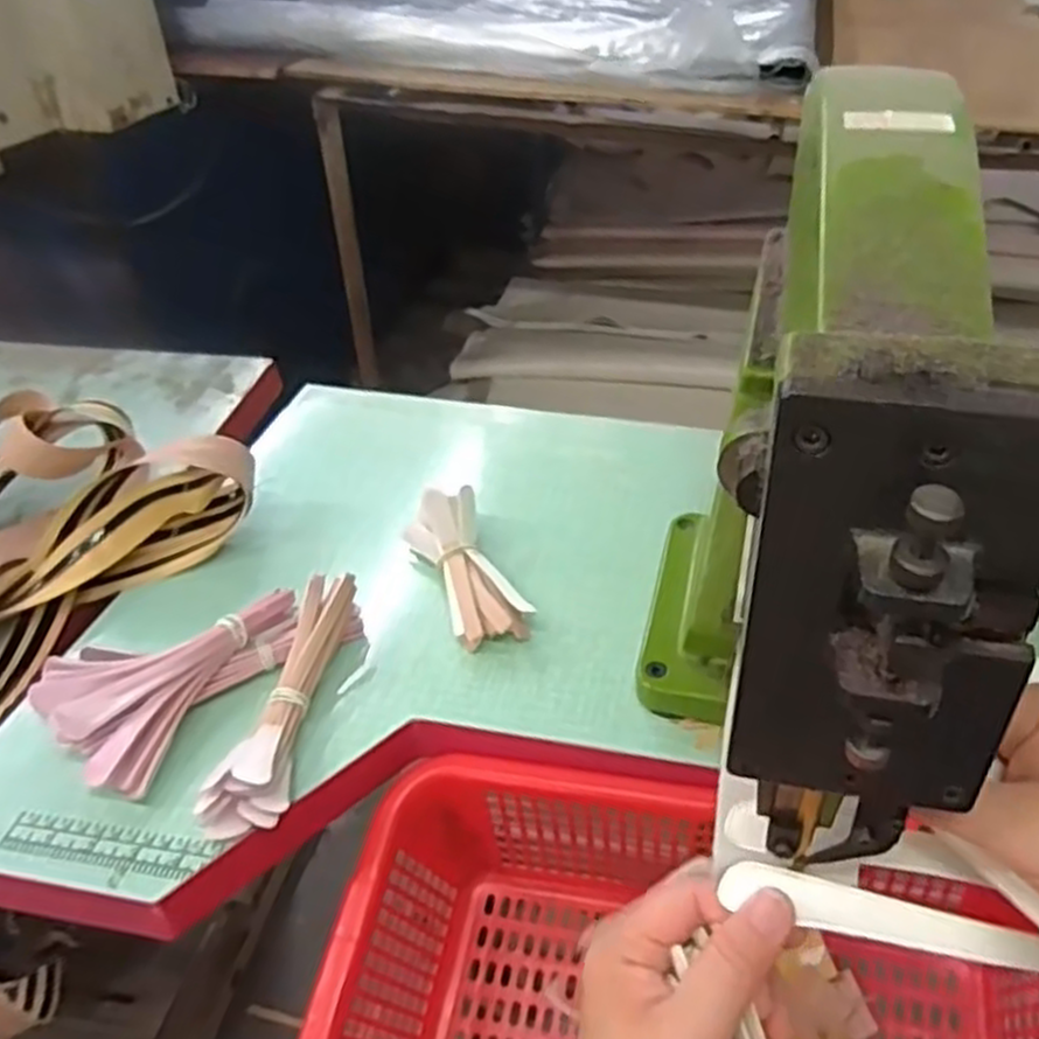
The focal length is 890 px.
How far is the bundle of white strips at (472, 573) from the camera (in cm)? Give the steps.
Endpoints: (427, 488), (503, 636)
Real size ≈ 12.2 cm
Size in pixels = √((503 − 427)² + (636 − 488)²) = 166 px
Depth = focal length × real size ÷ size in pixels = 890 × 12.2 ÷ 166 = 65.4 cm
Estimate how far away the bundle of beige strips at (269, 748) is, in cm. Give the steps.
Endpoints: (352, 574), (214, 839)
Real size ≈ 18.6 cm
Size in pixels = √((352 − 214)² + (839 − 574)²) = 299 px
Depth = focal length × real size ÷ size in pixels = 890 × 18.6 ÷ 299 = 55.4 cm
